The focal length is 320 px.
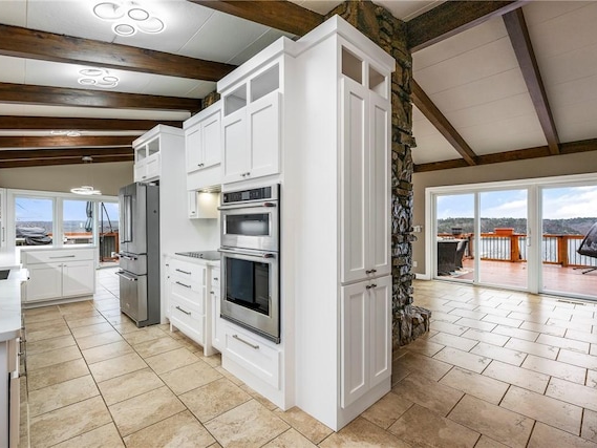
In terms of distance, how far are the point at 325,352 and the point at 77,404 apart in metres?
1.82

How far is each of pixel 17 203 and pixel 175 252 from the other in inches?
227

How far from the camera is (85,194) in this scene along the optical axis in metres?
7.87

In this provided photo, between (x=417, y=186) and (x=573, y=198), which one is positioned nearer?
(x=573, y=198)

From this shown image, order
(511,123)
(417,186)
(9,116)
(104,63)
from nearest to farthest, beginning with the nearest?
(104,63) → (9,116) → (511,123) → (417,186)

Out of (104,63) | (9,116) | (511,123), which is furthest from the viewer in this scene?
(511,123)

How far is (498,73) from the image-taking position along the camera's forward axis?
4.04 m

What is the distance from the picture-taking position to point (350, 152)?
2046mm

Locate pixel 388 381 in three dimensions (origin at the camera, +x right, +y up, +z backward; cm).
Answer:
(68, -120, -247)

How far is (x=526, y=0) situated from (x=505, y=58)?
146 cm

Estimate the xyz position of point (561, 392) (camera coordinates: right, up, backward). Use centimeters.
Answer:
(198, -127, -249)

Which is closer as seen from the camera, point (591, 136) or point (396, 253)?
point (396, 253)

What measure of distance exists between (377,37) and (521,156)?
4541mm

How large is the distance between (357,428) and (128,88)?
3925 millimetres

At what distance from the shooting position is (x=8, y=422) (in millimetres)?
1204

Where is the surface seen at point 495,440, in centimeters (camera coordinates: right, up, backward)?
(117, -128, -194)

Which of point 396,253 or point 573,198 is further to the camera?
point 573,198

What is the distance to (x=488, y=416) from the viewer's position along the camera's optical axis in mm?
2183

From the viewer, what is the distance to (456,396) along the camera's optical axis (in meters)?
2.42

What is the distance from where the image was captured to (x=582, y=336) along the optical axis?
3710 mm

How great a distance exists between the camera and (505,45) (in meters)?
3.57

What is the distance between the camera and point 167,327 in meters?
3.85

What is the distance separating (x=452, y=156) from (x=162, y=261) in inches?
231
